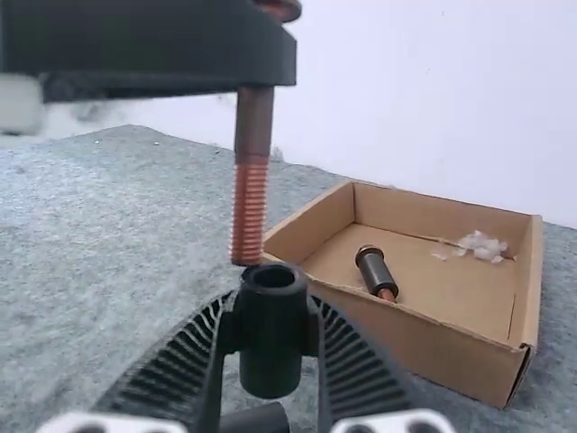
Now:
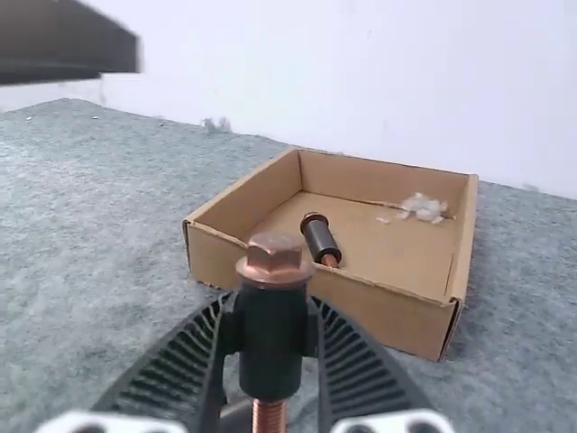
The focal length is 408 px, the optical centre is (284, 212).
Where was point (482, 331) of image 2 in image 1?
[550, 380]
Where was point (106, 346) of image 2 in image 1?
hidden
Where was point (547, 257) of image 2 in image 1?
out of view
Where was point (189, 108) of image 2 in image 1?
hidden
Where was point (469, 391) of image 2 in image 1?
out of view
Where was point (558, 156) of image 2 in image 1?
out of view
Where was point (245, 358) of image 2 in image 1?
on the gripper
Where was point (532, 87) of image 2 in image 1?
out of view
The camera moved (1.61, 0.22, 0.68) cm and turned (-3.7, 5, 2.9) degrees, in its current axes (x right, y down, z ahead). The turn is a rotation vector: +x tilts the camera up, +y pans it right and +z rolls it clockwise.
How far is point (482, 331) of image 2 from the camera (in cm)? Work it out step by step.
Same point in image 1: (550, 380)
Lens distortion: small
Corrected for the turn = (550, 380) rotated by (3.7, -5, -2.9) degrees = (504, 331)
Shift in x = 504 - 482 = 22 px
Pixels from centre = 504 - 284 = 220 px
Depth = (focal length * move right - pixels from centre * move ahead) / shift = (408 * 1.61 - 220 * 0.68) / 22 = (656.88 - 149.6) / 22 = 507.28 / 22 = 23.1 cm
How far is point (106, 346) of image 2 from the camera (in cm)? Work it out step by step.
Same point in image 1: hidden, so can't triangulate
Estimated depth ~ 21.2 cm
